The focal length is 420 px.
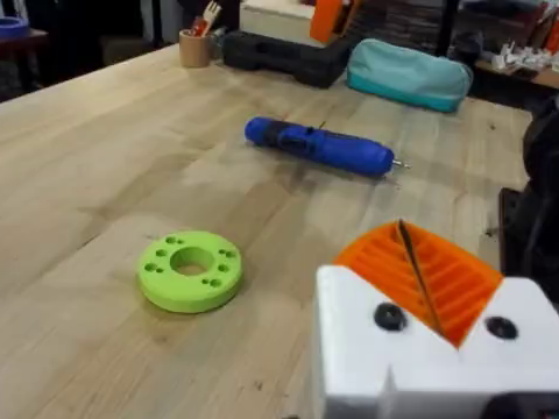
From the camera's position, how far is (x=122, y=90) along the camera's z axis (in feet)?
2.363

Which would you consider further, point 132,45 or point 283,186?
point 132,45

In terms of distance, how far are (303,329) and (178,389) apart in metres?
0.106

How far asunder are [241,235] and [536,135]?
11.95 inches

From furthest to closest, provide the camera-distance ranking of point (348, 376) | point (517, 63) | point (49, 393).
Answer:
point (517, 63), point (49, 393), point (348, 376)

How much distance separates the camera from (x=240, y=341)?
13.03 inches

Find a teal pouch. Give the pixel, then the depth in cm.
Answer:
(408,72), 79.9 cm

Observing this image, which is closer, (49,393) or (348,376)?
(348,376)

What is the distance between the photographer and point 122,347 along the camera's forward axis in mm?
318

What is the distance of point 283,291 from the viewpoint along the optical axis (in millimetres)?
380

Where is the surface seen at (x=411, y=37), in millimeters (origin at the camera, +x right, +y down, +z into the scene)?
(491, -637, 1561)

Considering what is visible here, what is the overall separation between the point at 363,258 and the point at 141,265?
0.808 feet

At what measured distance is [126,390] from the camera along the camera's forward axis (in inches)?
11.45

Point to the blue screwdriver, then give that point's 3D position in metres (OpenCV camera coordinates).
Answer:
(323, 144), at (0.057, -0.084, 0.553)

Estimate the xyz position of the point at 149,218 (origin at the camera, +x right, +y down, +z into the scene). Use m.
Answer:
(-0.135, 0.009, 0.447)

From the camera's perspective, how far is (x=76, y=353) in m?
0.311

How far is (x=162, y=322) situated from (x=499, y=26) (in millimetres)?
1649

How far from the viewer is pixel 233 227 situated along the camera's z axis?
44.7cm

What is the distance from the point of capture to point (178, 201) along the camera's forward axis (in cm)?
47.5
